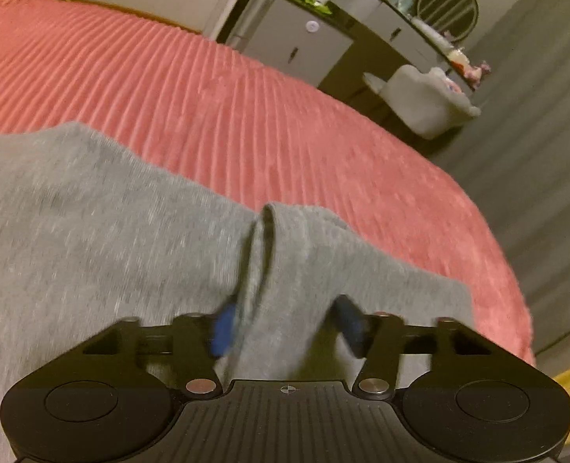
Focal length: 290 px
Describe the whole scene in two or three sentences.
A rumpled grey cloth with a raised fold lies over a ribbed red cover, with the black jaws of a gripper at the bottom of the view. Behind it are pale furniture with drawers, a white seat-like object and a round mirror on a cluttered surface. The room appears tilted in the picture.
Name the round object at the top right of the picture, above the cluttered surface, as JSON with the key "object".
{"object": "round mirror"}
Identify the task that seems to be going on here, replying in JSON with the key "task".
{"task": "handling or arranging a grey cloth on a bed"}
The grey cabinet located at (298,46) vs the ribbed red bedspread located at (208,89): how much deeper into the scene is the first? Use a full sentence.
Relative to the ribbed red bedspread located at (208,89), the grey cabinet located at (298,46) is further back by 33.3 inches.
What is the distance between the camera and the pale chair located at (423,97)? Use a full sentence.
In this image, the depth of the pale chair located at (423,97) is roughly 43.4 inches.
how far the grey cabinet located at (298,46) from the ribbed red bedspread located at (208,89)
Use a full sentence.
The 3D distance between the grey cabinet located at (298,46) and the ribbed red bedspread located at (208,89) comes to 42.9 inches.
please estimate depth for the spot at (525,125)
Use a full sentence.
The spot at (525,125) lies at roughly 38.9 inches from the camera.
